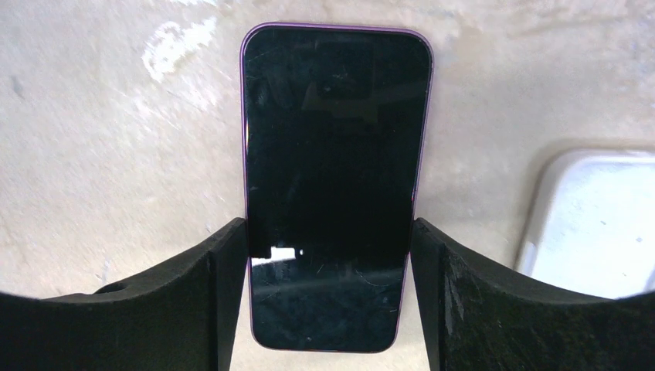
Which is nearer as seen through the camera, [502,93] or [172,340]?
[172,340]

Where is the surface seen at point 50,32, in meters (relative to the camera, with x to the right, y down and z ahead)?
(-0.103, -0.058, 0.121)

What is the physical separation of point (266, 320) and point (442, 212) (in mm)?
97

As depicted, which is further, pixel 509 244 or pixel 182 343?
pixel 509 244

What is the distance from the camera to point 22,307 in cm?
4.2

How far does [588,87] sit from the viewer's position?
13.5 centimetres

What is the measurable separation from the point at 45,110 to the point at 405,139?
5.66 inches

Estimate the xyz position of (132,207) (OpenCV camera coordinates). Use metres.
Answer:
(-0.090, 0.007, 0.148)

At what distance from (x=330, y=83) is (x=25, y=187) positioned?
0.454 ft

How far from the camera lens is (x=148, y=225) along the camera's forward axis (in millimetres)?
152

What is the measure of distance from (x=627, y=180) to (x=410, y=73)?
0.378ft

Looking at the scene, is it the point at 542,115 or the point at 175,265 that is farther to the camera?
the point at 542,115

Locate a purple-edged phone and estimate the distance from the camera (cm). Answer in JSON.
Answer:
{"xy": [337, 139], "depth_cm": 13.4}

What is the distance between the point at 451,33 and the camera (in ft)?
0.413

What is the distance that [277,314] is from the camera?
0.158 m

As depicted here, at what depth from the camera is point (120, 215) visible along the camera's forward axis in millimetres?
150

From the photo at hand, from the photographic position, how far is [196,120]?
135 mm

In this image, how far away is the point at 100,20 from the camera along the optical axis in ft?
0.393
